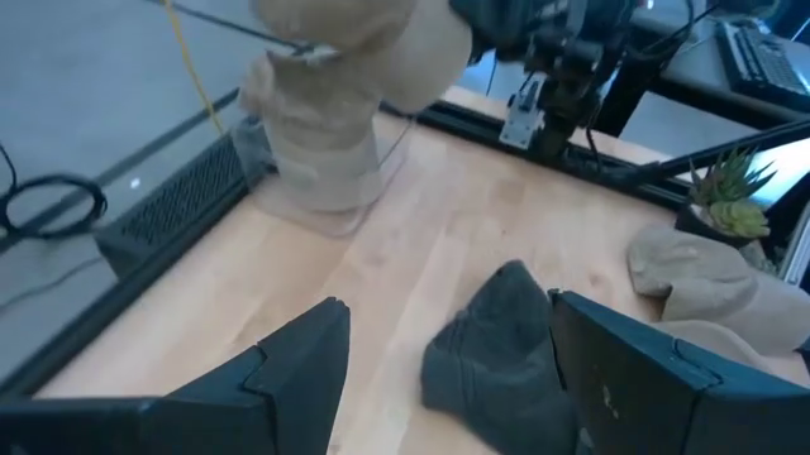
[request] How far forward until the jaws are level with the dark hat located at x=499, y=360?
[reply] 10 inches.
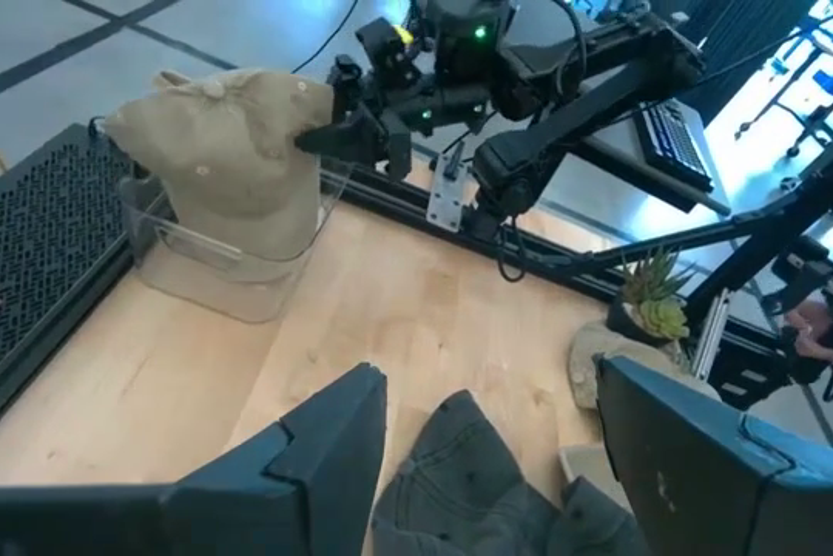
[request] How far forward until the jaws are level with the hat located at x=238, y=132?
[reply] 14 inches.
